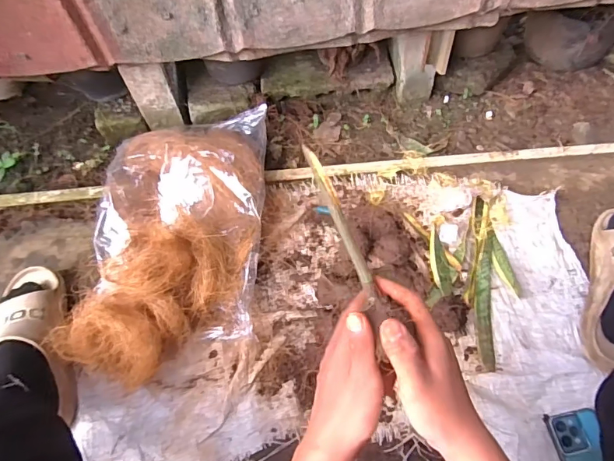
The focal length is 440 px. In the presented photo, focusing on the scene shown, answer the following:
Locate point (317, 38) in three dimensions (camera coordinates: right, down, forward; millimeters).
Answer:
(18, -302, 695)

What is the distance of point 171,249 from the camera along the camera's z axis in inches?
27.15

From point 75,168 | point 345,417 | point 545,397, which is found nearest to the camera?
point 345,417

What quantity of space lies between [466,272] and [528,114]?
1.329 feet

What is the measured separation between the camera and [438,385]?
340 mm

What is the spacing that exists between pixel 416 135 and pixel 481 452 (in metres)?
0.715

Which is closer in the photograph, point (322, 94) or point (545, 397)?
point (545, 397)

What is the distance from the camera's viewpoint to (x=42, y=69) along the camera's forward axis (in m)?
0.721

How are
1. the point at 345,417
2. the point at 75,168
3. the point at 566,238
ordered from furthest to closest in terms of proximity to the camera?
1. the point at 75,168
2. the point at 566,238
3. the point at 345,417

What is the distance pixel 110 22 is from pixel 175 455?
0.647m

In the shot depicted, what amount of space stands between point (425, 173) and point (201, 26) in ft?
1.637

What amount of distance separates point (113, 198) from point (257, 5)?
0.438 meters

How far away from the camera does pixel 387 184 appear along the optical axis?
88.7cm

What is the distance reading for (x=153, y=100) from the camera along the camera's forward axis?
0.886 m

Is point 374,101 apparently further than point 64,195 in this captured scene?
Yes

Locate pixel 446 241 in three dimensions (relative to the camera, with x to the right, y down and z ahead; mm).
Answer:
(266, 20, 826)

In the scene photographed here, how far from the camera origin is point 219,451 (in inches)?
26.55

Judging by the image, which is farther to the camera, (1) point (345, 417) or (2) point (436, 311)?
(2) point (436, 311)

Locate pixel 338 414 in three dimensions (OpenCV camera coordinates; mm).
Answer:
(26, 151, 362)

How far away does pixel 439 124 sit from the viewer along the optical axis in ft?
3.105

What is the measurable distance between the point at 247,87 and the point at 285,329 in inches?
20.29

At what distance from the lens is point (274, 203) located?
0.878 metres

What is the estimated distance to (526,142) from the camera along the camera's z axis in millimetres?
916
